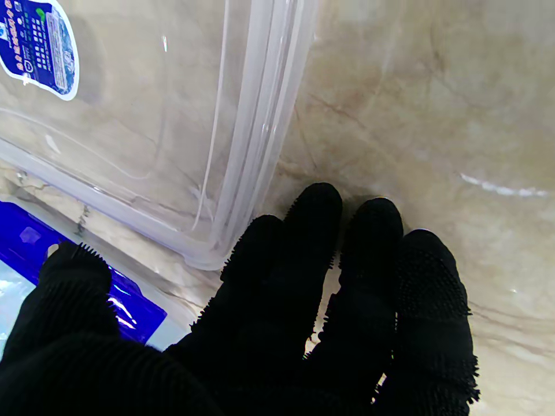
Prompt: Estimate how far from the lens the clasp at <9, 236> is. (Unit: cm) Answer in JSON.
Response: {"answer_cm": 17.2}

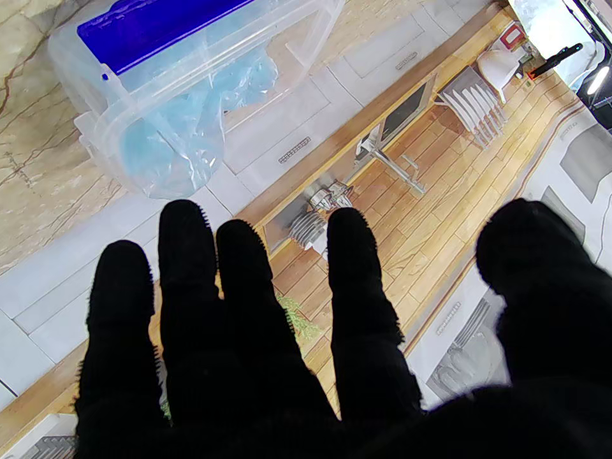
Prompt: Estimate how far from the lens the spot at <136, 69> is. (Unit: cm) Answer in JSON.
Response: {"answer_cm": 17.7}

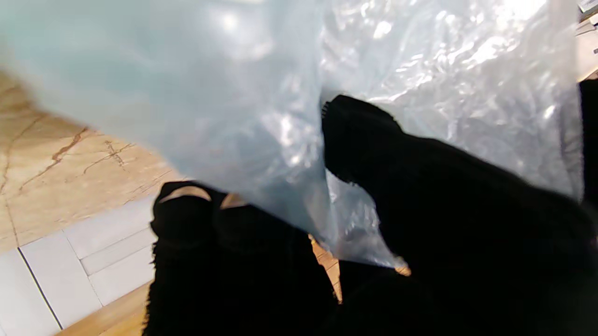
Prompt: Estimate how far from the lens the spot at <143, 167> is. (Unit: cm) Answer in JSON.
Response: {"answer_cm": 28.2}

